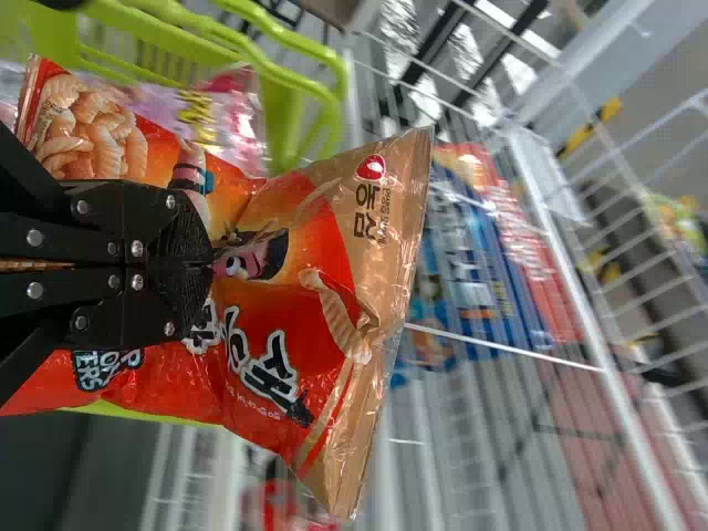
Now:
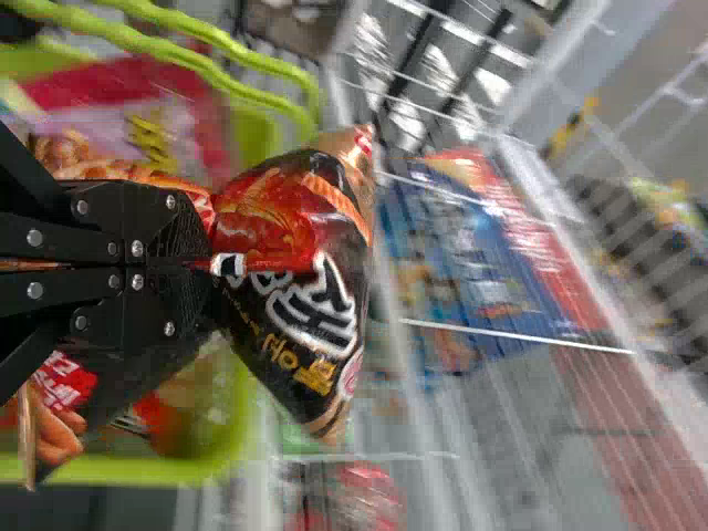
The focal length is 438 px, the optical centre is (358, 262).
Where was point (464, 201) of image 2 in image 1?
[462, 201]
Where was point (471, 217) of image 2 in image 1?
[467, 216]
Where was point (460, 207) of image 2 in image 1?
[458, 205]
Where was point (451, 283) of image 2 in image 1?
[437, 280]
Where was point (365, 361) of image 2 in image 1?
hidden
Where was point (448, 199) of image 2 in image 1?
[448, 196]
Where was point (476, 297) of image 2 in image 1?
[460, 297]
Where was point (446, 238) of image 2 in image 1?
[439, 234]
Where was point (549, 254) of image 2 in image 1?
[537, 263]
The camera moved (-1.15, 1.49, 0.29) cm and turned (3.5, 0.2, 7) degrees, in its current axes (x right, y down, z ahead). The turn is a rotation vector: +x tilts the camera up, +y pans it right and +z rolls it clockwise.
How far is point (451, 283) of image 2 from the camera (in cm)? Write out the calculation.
Same point in image 1: (437, 280)
Lens distortion: small
Corrected for the turn = (437, 280) rotated by (-3.5, -0.2, -7) degrees = (439, 297)
Shift in y = 297 - 283 = 14 px
Pixels from centre = 297 - 262 = 35 px
Depth = (focal length × move down - pixels from centre × move ahead) / shift = (438 × 1.49 - 35 × 0.29) / 14 = (652.62 - 10.15) / 14 = 642.47 / 14 = 45.9 cm
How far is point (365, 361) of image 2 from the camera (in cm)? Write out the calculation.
Same point in image 1: hidden, so can't triangulate
Depth ≈ 50.5 cm
